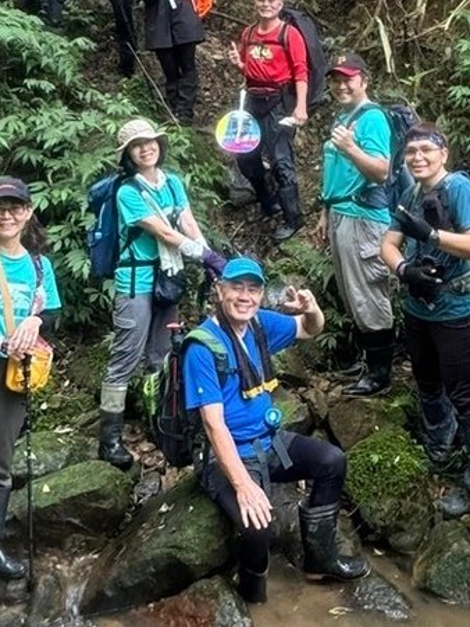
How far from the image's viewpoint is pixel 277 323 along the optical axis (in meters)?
4.97

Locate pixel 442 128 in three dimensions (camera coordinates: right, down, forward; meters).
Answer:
(1.88, -1.67, 7.61)

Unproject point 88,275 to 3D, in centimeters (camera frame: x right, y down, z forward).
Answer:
(-116, -32, 717)

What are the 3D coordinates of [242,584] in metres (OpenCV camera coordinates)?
(0.06, 1.49, 5.21)

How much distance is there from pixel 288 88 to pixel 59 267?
8.04 feet

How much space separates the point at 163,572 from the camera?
5182mm

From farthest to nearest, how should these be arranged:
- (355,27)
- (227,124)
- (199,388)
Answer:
(355,27) > (227,124) > (199,388)

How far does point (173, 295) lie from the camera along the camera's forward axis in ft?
19.6

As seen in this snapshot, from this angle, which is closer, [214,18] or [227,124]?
[227,124]

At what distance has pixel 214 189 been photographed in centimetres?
838

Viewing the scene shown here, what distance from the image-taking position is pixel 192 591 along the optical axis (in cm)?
515

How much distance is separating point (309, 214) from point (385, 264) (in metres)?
2.60

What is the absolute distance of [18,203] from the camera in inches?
189

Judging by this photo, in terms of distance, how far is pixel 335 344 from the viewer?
7099 mm

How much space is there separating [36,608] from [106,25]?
6911mm

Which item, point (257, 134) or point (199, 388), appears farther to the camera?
point (257, 134)

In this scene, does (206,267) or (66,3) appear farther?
(66,3)

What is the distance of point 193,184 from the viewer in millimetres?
8038

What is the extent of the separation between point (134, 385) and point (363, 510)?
6.17ft

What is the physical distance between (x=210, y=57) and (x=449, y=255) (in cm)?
578

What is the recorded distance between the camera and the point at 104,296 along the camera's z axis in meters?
7.30

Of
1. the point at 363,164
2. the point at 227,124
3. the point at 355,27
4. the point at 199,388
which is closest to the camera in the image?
the point at 199,388

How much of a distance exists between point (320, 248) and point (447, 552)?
115 inches
